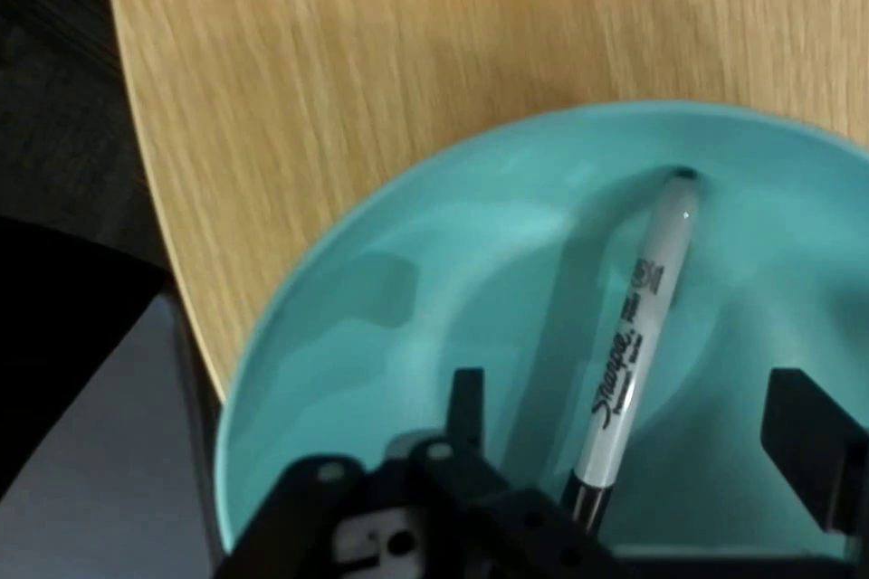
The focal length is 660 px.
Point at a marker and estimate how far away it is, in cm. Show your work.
Position in the image: (640, 330)
Endpoints: (611, 346), (653, 359)
Span in pixels = √((653 - 611)² + (359 - 346)²) = 44 px
True span ≈ 1.1 cm
Depth = focal length · true span / span in pixels = 660 · 1.1 / 44 = 16.5 cm
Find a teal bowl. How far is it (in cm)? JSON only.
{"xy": [857, 271], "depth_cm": 15.3}
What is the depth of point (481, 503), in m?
0.098
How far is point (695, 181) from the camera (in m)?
0.157
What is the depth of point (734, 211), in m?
0.162
